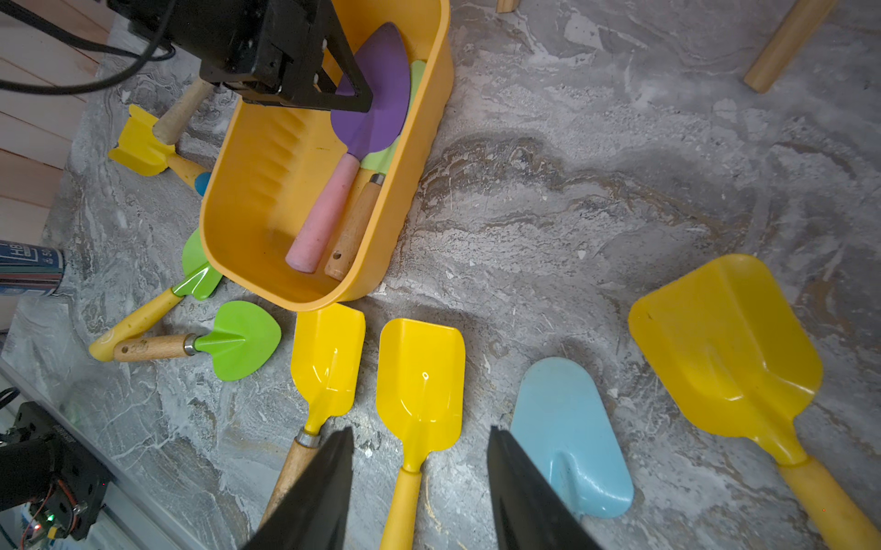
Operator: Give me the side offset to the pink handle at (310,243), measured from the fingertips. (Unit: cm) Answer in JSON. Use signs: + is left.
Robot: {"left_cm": 9.6}
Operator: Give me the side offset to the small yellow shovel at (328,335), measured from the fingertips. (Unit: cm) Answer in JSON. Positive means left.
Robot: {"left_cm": 8.2}
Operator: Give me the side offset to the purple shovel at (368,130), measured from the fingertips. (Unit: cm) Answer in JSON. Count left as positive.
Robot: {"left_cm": 5.1}
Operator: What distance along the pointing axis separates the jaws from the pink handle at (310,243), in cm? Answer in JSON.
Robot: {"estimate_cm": 17.7}
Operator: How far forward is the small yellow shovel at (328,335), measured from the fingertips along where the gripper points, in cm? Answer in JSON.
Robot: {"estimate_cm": 14.9}
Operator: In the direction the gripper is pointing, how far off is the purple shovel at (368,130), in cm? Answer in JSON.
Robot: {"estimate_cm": 23.6}
